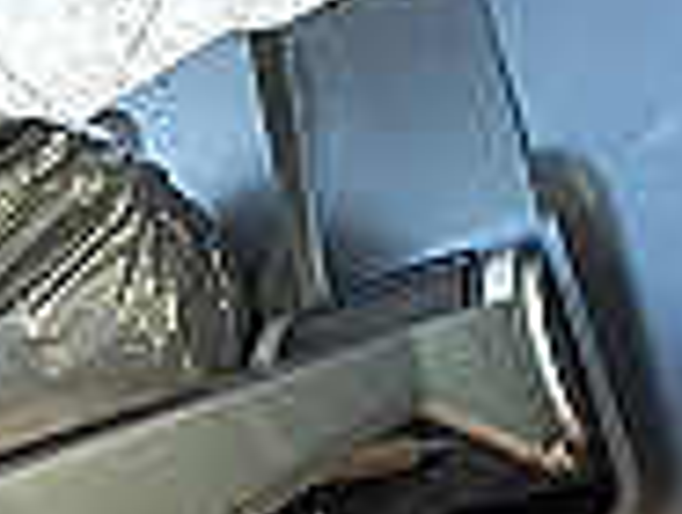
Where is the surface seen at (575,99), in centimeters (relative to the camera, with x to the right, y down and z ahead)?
(14.6, -9.8, 39.3)

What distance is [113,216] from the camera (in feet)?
1.196

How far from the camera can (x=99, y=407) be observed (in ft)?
1.106

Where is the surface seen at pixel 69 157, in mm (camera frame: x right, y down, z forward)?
(-142, -53, 375)

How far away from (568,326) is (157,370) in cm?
21.3

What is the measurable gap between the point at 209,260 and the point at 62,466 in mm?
271

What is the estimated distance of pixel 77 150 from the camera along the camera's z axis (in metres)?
0.380

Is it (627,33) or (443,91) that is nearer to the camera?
(627,33)

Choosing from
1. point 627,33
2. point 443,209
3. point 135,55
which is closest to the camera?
point 627,33

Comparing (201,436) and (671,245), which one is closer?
(201,436)

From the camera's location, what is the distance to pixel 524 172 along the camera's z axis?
432mm

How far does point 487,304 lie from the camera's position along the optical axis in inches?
11.91

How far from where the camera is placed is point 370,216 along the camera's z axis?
504mm

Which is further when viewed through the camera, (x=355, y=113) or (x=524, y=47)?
(x=355, y=113)

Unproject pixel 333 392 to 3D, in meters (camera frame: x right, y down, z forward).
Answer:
(-0.002, 0.040, 0.200)

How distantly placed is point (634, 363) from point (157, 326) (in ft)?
0.844

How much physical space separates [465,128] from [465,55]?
0.057m

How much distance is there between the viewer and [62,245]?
34.8 centimetres

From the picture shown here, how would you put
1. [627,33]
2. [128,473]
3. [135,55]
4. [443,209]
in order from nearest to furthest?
[128,473] → [627,33] → [443,209] → [135,55]

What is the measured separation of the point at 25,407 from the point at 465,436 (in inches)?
7.83

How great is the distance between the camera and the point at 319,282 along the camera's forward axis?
51.1 cm

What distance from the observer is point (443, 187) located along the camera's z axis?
0.471 meters

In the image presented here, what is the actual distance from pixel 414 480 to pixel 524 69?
279 millimetres
